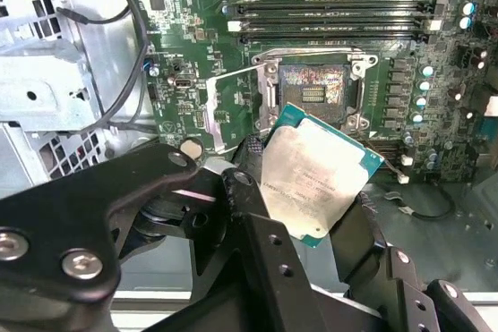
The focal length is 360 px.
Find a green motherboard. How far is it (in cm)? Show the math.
Location: (390, 66)
Edges: (148, 85), (497, 85)
Apparent span = 497 - 148 = 349 px
Actual span ≈ 28.7 cm
Distance = focal length * actual span / apparent span = 360 * 28.7 / 349 = 29.6 cm
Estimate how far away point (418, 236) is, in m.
0.298
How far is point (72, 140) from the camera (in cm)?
30.1
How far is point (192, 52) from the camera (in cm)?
28.9
